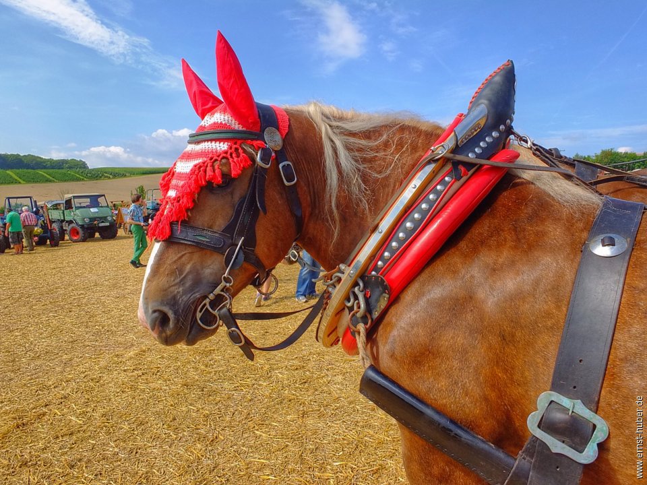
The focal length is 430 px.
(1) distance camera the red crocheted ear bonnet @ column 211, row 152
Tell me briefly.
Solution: I'd estimate 1.024m.
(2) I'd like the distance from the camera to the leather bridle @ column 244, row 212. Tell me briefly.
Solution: 1.049m or so.
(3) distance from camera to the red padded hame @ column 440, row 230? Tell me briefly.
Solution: The depth is 0.900m.
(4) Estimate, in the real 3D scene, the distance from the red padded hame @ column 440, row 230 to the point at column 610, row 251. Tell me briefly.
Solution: Estimated: 0.313m.
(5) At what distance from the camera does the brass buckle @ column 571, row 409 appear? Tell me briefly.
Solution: 0.764m.
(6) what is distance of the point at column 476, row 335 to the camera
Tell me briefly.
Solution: About 0.862m from the camera.
